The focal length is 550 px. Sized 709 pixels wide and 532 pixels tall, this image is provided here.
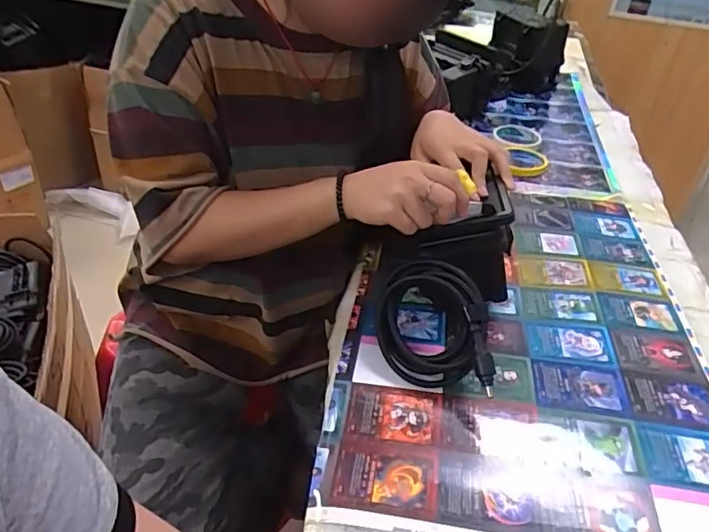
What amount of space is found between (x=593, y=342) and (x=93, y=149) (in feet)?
6.072

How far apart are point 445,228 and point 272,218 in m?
0.180

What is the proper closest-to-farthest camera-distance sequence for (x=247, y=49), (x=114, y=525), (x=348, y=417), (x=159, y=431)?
(x=114, y=525)
(x=348, y=417)
(x=247, y=49)
(x=159, y=431)

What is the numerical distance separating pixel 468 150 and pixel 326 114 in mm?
178

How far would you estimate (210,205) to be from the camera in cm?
57.8

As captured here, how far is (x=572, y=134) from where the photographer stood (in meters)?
1.054

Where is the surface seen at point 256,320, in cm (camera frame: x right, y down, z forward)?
(-13.6, 7.5, 76.8)

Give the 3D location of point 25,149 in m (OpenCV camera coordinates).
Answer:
(-1.010, -0.356, 1.700)

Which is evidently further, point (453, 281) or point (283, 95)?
point (283, 95)

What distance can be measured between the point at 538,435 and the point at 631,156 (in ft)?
2.218

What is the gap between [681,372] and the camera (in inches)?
22.73

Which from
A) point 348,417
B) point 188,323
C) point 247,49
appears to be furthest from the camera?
point 188,323

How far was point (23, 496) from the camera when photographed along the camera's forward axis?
245mm

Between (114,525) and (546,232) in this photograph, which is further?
(546,232)

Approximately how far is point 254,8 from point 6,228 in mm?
788

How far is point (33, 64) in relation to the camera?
6.112ft

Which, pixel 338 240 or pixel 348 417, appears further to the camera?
pixel 338 240

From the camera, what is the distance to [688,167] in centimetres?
177.1

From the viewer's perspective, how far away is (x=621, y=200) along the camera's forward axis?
872mm

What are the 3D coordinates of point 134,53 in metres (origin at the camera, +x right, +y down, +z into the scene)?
(-0.221, -0.214, 0.557)

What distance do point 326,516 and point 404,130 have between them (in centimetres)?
45.4

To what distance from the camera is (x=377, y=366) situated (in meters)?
0.569

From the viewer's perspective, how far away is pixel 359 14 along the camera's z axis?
71.0cm
